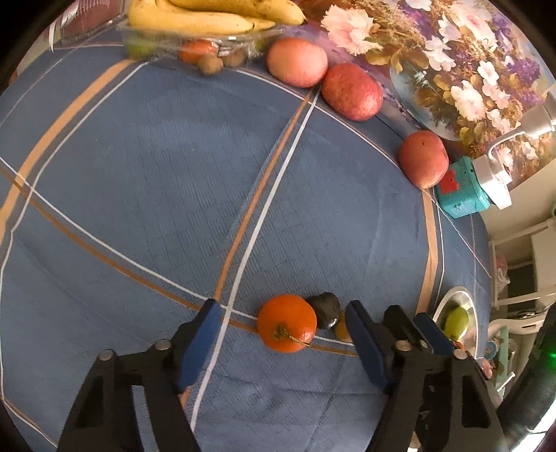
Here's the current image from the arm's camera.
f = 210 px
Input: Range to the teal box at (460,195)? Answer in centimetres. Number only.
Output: 24.0
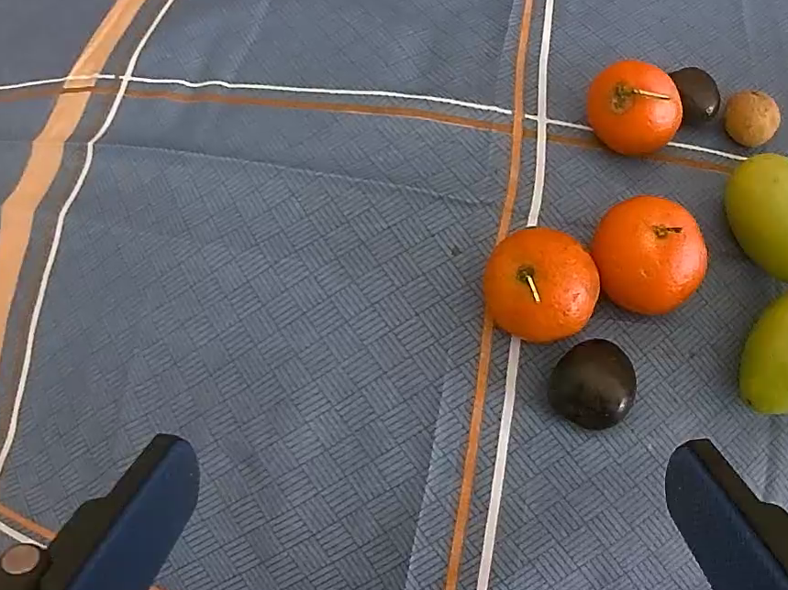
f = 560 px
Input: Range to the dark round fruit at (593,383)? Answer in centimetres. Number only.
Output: 16.5
